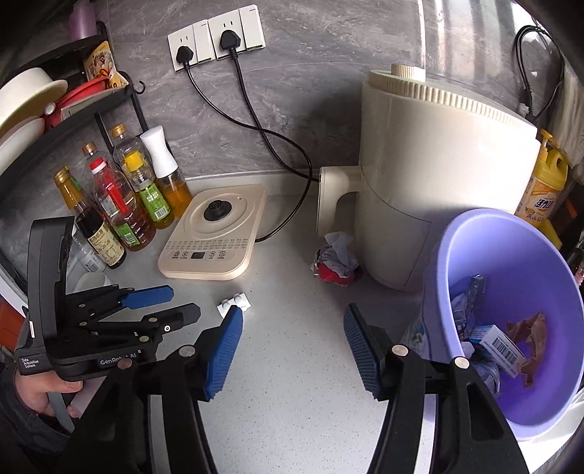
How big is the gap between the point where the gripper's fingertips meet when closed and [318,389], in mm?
152

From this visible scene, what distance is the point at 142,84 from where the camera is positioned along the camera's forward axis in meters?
0.26

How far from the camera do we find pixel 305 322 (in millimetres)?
276

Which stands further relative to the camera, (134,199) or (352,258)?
(134,199)

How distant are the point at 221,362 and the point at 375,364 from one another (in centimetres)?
6.0

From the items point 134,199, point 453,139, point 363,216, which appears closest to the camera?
point 453,139

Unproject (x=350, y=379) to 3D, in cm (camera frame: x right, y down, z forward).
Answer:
(6.8, 14.8, 22.0)

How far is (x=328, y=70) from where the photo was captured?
0.27 metres

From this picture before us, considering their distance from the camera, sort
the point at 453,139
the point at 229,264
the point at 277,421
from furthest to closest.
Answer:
the point at 229,264
the point at 277,421
the point at 453,139

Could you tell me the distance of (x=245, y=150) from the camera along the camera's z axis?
0.41 m

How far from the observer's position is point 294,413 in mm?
201

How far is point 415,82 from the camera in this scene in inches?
4.56

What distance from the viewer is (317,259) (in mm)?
304

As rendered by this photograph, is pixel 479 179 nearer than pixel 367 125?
Yes

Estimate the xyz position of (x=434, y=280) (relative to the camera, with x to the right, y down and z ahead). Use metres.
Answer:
(0.085, 0.018, 0.112)

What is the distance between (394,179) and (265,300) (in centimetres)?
22.2

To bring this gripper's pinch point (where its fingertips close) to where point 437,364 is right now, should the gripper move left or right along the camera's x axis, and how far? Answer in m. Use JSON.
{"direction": "right", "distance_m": 0.059}

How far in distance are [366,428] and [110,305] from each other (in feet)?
0.96

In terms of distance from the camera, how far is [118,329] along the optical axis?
119 millimetres

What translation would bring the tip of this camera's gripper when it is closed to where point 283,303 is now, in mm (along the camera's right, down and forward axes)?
(-12, 36, 169)

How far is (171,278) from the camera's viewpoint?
1.140 feet

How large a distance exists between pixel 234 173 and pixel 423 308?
1.446 feet

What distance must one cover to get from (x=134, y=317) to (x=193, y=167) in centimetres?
34.2

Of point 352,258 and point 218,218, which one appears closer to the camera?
point 352,258

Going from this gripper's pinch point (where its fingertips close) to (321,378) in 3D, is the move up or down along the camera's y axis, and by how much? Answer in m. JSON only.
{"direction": "down", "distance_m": 0.111}

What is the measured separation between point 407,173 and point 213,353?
7.43 inches

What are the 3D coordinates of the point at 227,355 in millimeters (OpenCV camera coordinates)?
(-28, 46, 88)
